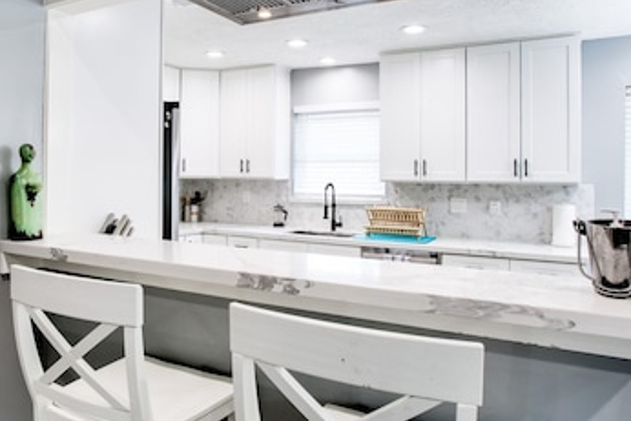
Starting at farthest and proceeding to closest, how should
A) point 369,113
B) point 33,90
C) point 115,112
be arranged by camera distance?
point 369,113 > point 115,112 > point 33,90

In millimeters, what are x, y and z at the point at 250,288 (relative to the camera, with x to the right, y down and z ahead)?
(-182, 209, 1386)

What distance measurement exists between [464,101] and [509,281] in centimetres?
288

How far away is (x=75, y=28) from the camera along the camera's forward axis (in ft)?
6.75

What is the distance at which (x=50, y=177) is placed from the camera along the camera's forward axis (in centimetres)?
196

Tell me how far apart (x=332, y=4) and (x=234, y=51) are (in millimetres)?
2122

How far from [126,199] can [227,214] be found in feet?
9.00

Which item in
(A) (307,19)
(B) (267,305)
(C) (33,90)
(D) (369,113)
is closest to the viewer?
(B) (267,305)

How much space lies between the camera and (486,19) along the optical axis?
3.33m

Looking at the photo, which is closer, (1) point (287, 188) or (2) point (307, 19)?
(2) point (307, 19)

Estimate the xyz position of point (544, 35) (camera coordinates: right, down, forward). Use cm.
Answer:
(152, -120, 372)

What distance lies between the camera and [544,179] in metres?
3.82

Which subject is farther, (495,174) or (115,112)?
(495,174)

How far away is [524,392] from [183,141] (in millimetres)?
3972

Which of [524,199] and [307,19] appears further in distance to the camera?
[524,199]

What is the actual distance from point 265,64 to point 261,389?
3604mm

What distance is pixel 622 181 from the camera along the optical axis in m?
3.95

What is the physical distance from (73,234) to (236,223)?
303cm

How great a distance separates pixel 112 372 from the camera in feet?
5.10

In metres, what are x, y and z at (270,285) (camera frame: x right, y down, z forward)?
(-0.12, 0.19, 1.34)

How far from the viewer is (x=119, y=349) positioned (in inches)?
71.1

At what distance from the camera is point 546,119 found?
3.78 metres

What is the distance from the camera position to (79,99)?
2.10 metres
